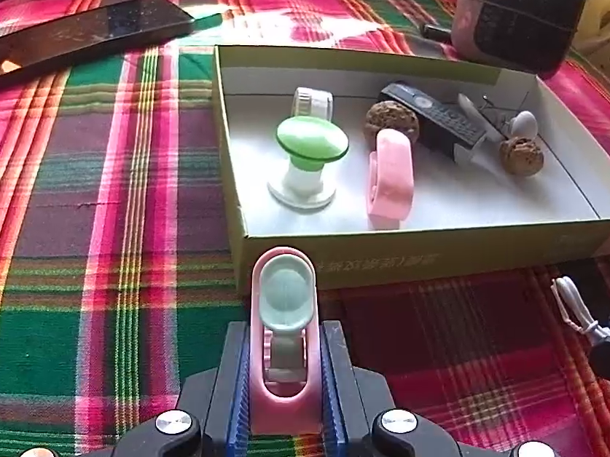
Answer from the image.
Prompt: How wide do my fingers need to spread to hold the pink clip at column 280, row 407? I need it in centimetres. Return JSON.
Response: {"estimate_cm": 1.7}

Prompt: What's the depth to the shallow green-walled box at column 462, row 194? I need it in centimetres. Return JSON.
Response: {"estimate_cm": 23.8}

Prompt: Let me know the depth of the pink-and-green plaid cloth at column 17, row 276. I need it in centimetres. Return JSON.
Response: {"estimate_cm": 16.8}

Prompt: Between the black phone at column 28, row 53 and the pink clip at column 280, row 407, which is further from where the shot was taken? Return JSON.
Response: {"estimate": "black phone"}

